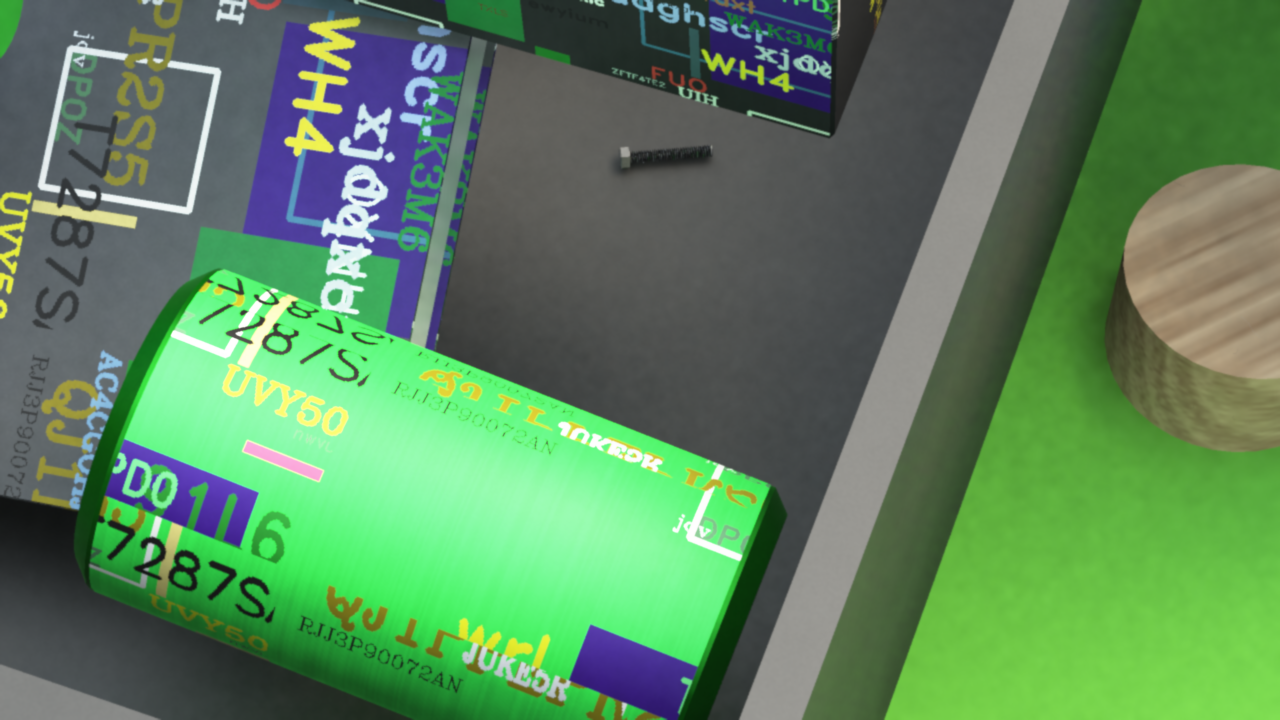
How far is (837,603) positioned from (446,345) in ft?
0.772

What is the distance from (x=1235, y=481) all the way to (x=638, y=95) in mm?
165

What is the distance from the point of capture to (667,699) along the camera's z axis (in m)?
0.627

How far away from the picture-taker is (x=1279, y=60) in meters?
0.824

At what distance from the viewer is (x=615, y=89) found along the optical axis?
0.813 meters

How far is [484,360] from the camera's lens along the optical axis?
774 mm

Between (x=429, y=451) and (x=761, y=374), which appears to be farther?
(x=761, y=374)

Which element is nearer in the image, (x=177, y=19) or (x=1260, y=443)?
(x=177, y=19)

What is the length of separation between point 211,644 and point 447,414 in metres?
0.123

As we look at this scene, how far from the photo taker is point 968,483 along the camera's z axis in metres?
0.761

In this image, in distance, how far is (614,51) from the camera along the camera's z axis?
0.680m

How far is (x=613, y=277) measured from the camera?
0.786 metres

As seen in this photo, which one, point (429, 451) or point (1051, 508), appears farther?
point (1051, 508)

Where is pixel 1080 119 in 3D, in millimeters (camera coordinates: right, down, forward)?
(95, -52, 748)

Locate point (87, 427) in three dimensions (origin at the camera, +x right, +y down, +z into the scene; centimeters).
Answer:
(-11.3, 1.4, 71.0)

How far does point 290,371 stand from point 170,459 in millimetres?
27

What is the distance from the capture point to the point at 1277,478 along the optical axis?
765mm
